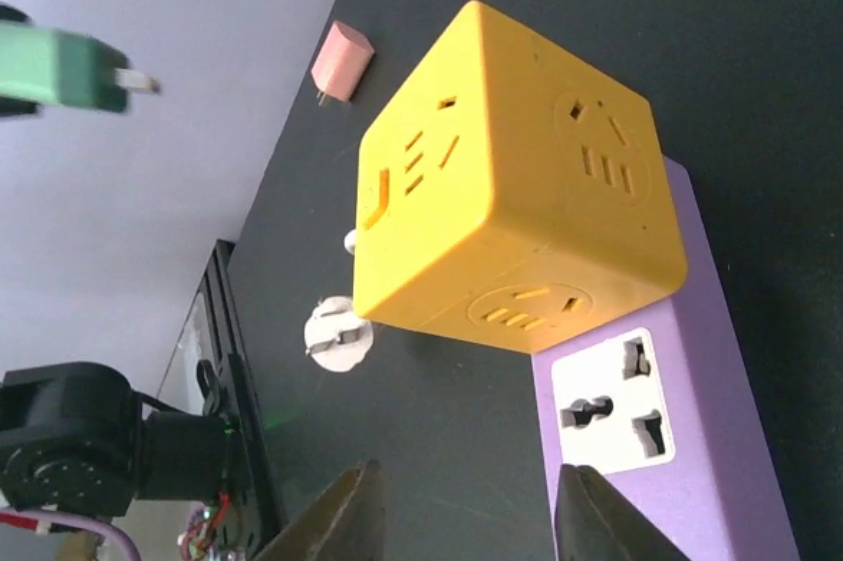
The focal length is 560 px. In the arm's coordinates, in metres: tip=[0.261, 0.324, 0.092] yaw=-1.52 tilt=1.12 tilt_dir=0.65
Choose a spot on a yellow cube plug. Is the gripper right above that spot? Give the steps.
Yellow cube plug: pixel (519, 227)
Going straight down, the gripper lands at: (655, 503)
Gap right in the image ≈ 0.013 m (measured in the arm's xy plane; from this camera angle, the point appears left of the landing spot)
Gap up in the image ≈ 0.046 m
Image right, in the arm's axes = (cos(yaw), sin(yaw)) = (cos(-1.52), sin(-1.52)) = (0.051, -0.999)
Image up, in the arm's axes = (-sin(yaw), cos(yaw)) = (0.999, 0.051)
Move = gap right * image right + gap up * image up = 0.013 * (0.051, -0.999) + 0.046 * (0.999, 0.051) = (0.047, -0.011) m
Target = tip + move = (0.261, 0.324) + (0.047, -0.011) = (0.308, 0.313) m
Length of the move = sqrt(0.047^2 + (-0.011)^2) = 0.048 m
Lined up (within 0.02 m)? 0.048 >= 0.02, so no
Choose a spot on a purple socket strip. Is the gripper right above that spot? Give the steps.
Purple socket strip: pixel (713, 500)
Going straight down, the gripper lands at: (655, 503)
Gap right in the image ≈ 0.014 m
Gap up in the image ≈ 0.000 m
Image right, in the arm's axes = (cos(yaw), sin(yaw)) = (cos(-1.52), sin(-1.52)) = (0.051, -0.999)
Image up, in the arm's axes = (-sin(yaw), cos(yaw)) = (0.999, 0.051)
Move = gap right * image right + gap up * image up = 0.014 * (0.051, -0.999) + 0.000 * (0.999, 0.051) = (0.001, -0.014) m
Target = tip + move = (0.261, 0.324) + (0.001, -0.014) = (0.262, 0.310) m
Length of the move = sqrt(0.001^2 + (-0.014)^2) = 0.014 m
Lined up (within 0.02 m)? 0.014 < 0.02, so yes
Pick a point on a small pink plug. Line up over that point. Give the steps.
Small pink plug: pixel (339, 65)
Going straight down, the gripper lands at: (655, 503)
Gap right in the image ≈ -0.213 m
Gap up in the image ≈ 0.300 m
Image right, in the arm's axes = (cos(yaw), sin(yaw)) = (cos(-1.52), sin(-1.52)) = (0.051, -0.999)
Image up, in the arm's axes = (-sin(yaw), cos(yaw)) = (0.999, 0.051)
Move = gap right * image right + gap up * image up = -0.213 * (0.051, -0.999) + 0.300 * (0.999, 0.051) = (0.289, 0.228) m
Target = tip + move = (0.261, 0.324) + (0.289, 0.228) = (0.550, 0.552) m
Length of the move = sqrt(0.289^2 + 0.228^2) = 0.368 m
Lined up before the move (within 0.02 m)? 0.368 >= 0.02, so no
